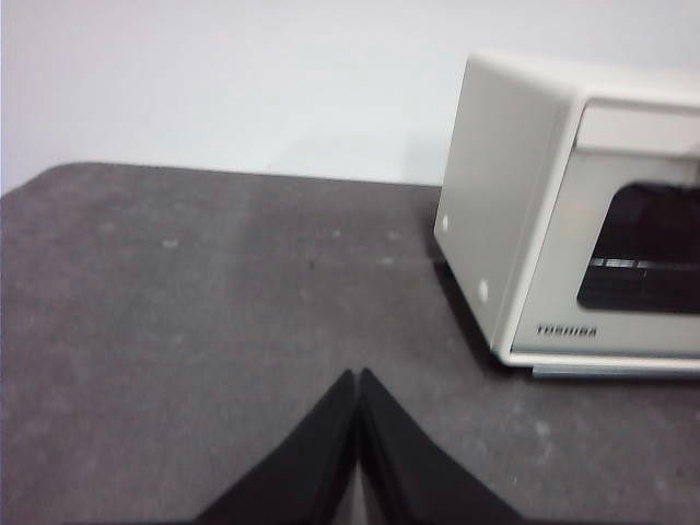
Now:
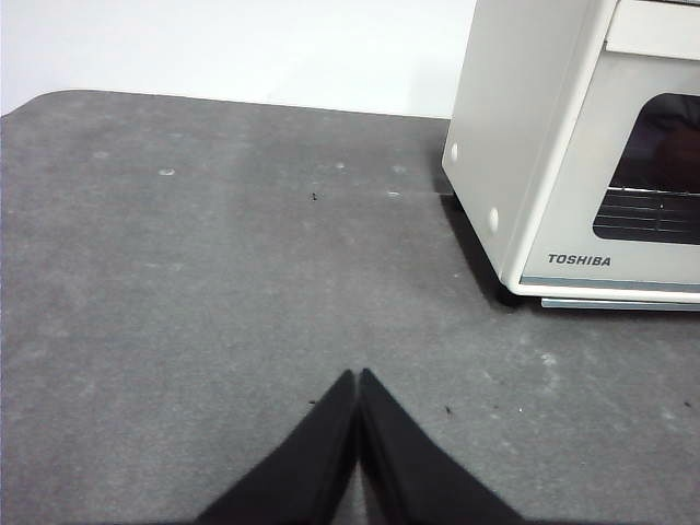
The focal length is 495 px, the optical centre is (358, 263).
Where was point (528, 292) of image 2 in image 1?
[519, 362]
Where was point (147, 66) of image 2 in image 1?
[153, 140]
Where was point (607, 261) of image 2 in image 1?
[593, 332]
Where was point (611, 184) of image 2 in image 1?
[592, 259]
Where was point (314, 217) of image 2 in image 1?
[312, 285]
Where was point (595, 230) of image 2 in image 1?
[580, 302]
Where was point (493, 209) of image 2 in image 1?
[483, 281]
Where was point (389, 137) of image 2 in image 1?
[384, 204]
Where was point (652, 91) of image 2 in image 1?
[623, 179]
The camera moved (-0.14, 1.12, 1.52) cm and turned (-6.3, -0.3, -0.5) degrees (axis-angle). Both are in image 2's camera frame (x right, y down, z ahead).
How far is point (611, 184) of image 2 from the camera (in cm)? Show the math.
Match in image 1: (592, 259)
Lens distortion: small
Without the rotation = (592, 259) rotated by (6.3, 0.3, 0.5) degrees = (597, 206)
Disparity in y = 206 − 184 = 22 px
Pixels from centre = 206 − 263 = -57 px
Depth = (focal length × move down − pixels from centre × move ahead) / disparity = (495 × 1.12 − (-57) × 1.52) / 22 = (554.4 − (-86.64)) / 22 = 641.04 / 22 = 29.1 cm
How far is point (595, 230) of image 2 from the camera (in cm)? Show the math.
Match in image 1: (580, 302)
Lens distortion: small
Without the rotation = (580, 302) rotated by (6.3, 0.3, 0.5) degrees = (582, 249)
Disparity in y = 249 − 230 = 19 px
Pixels from centre = 249 − 263 = -14 px
Depth = (focal length × move down − pixels from centre × move ahead) / disparity = (495 × 1.12 − (-14) × 1.52) / 19 = (554.4 − (-21.28)) / 19 = 575.68 / 19 = 30.3 cm
